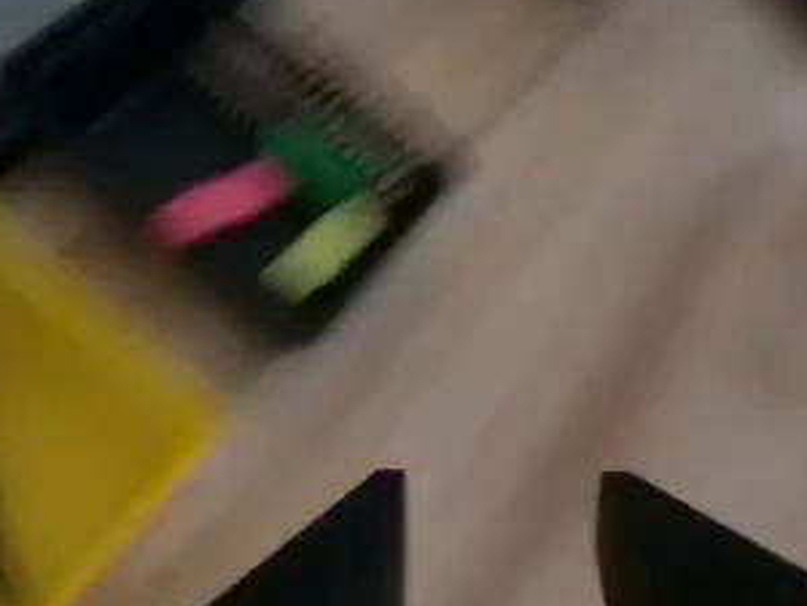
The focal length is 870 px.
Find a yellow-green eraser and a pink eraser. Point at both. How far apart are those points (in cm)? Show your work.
Yellow-green eraser: pixel (329, 246), depth ≈ 35.9 cm
Pink eraser: pixel (219, 200), depth ≈ 35.2 cm
Gap in the image plane ≈ 4.7 cm
Depth gap = 35.9 - 35.2 = 0.7 cm
Distance = √(gap in the image plane² + depth gap²) = √(4.7² + 0.7²) = 4.8 cm
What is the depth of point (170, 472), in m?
0.279
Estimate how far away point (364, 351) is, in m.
0.361
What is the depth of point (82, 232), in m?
0.337
